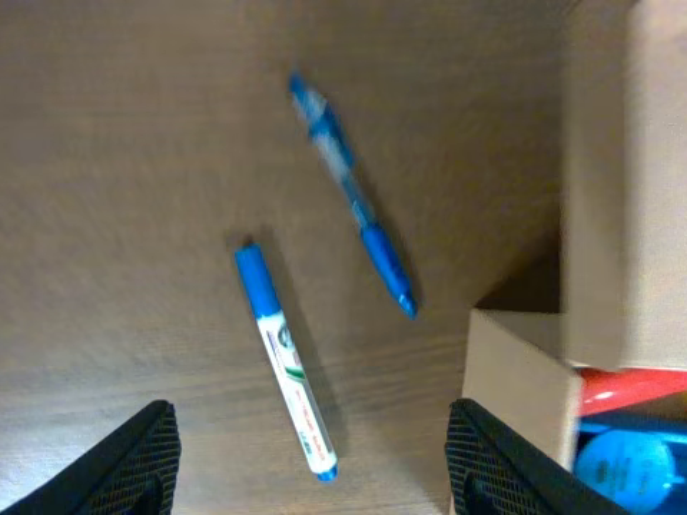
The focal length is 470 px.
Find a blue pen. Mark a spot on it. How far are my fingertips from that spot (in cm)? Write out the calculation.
Where the fingertips would meet: pixel (313, 423), depth ≈ 9.5 cm
Blue pen: pixel (315, 113), depth ≈ 24.2 cm
Forward = object depth - fingertip depth = 24.2 - 9.5 = 14.7 cm
Right of the fingertips ≈ -0.1 cm
Down from the fingertips ≈ -10.9 cm
Total distance = √(forward² + right² + down²) = √(14.7² + (-0.1)² + (-10.9)²) = 18.3 cm
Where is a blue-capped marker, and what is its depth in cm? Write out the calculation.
Position in the image: (249, 258)
Edges: (243, 246), (330, 481)
Size in pixels = √((330 - 243)² + (481 - 246)²) = 251 px
Physical size ≈ 14.3 cm
Distance = focal length × physical size / size in pixels = 470 × 14.3 / 251 = 26.8 cm
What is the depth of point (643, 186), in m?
0.17
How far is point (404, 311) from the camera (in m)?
0.26
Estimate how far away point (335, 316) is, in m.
0.26
